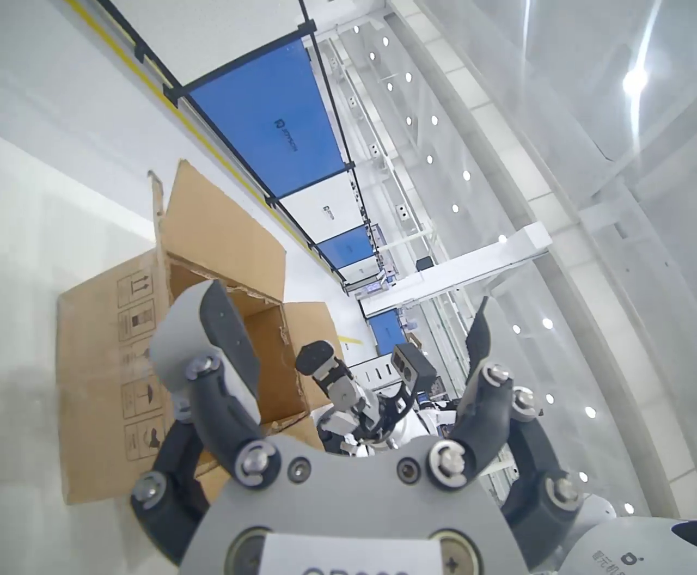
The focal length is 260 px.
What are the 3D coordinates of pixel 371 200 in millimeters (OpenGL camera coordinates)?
(421, 2408, -7158)

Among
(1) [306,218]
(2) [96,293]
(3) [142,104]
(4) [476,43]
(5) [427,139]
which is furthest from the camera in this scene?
(5) [427,139]

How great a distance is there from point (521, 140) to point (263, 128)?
606.9 cm

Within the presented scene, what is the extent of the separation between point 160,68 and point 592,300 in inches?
288.21

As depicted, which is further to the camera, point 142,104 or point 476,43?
point 476,43

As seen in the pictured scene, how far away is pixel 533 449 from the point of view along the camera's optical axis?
7.1cm

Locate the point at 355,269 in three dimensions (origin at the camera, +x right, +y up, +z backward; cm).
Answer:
(0.6, 41.3, -609.9)

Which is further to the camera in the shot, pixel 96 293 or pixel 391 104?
pixel 391 104

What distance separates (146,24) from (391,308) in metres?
6.55

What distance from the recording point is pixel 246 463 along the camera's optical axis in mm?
59

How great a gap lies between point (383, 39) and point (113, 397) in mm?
9675

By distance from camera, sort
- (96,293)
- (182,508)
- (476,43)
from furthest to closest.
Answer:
(476,43), (96,293), (182,508)

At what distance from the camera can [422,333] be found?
7.66 m

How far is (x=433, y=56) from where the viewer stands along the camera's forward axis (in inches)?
238.80

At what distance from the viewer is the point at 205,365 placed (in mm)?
75

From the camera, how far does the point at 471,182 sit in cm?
656.8

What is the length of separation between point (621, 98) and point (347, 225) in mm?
4811

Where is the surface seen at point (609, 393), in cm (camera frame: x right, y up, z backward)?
(543.4, -228.4, -519.2)

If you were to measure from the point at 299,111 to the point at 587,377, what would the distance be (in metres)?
7.59

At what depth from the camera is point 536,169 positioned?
5.58 meters

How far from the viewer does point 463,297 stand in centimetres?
799.3

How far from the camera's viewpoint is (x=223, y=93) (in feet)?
6.23

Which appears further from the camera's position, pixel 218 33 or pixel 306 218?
pixel 306 218
